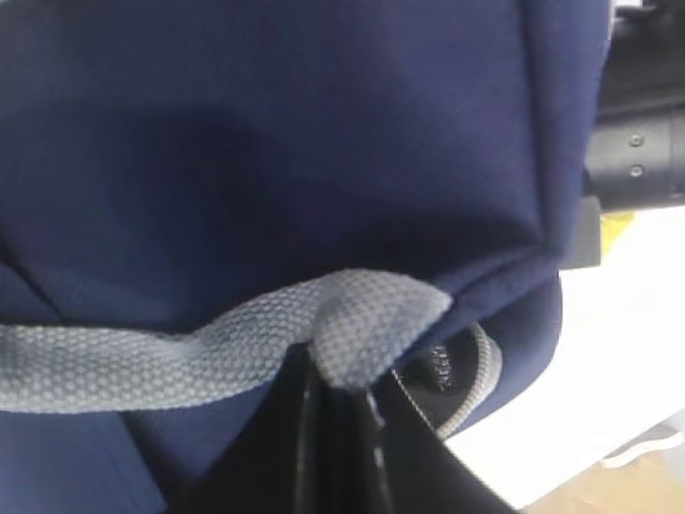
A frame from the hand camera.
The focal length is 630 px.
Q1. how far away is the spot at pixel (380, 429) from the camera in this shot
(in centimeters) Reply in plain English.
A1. It's roughly 8.8 cm from the lens.

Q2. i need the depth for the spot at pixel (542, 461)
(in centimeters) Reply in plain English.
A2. It's roughly 39.0 cm from the lens.

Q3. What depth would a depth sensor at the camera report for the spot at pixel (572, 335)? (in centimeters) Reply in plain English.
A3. It's roughly 39.4 cm from the lens.

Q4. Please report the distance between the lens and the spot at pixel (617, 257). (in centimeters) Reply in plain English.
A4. Depth: 40.7 cm.

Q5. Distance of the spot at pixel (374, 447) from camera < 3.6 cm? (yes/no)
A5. No

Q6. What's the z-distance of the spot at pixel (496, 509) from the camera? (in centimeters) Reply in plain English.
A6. 7.1 cm or so.

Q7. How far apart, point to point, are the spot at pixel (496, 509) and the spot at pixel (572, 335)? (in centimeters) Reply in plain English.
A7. About 34.6 cm.

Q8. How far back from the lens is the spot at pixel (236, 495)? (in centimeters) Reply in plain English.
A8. I'd say 7.2 cm.

